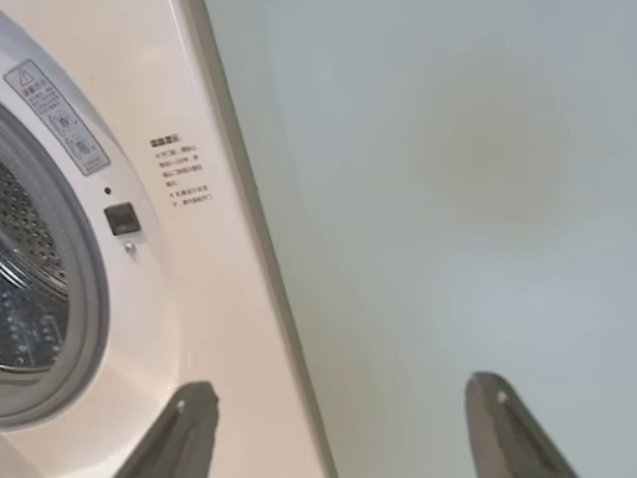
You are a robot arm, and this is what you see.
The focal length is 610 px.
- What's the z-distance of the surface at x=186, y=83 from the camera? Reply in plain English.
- The surface at x=186, y=83 appears at a camera distance of 39.3 cm.
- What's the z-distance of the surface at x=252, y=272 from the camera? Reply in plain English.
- The surface at x=252, y=272 appears at a camera distance of 43.9 cm.
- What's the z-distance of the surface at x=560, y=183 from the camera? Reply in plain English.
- The surface at x=560, y=183 appears at a camera distance of 38.6 cm.
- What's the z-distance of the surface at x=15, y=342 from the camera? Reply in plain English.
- The surface at x=15, y=342 appears at a camera distance of 61.2 cm.
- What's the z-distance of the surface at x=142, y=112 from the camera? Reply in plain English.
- The surface at x=142, y=112 appears at a camera distance of 40.5 cm.
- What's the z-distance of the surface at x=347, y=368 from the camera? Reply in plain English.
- The surface at x=347, y=368 appears at a camera distance of 46.0 cm.
